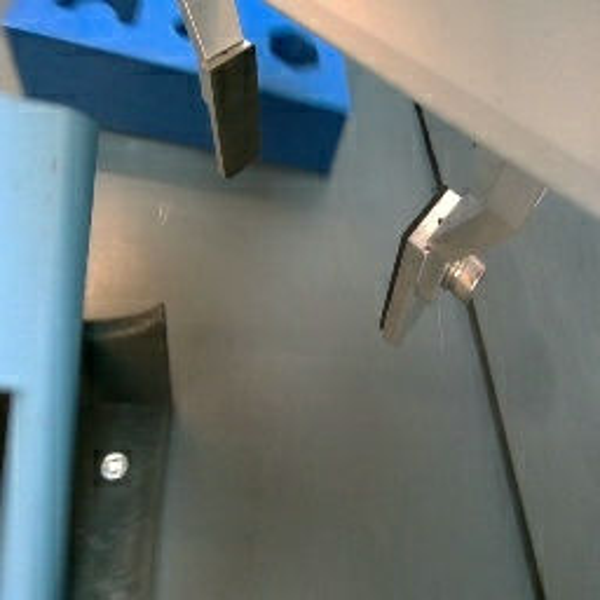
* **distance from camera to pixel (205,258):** 24.5 centimeters
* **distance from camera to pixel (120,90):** 25.1 centimeters
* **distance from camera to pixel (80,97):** 25.4 centimeters
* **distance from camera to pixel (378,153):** 33.7 centimeters
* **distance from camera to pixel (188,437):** 19.6 centimeters
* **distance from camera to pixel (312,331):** 24.1 centimeters
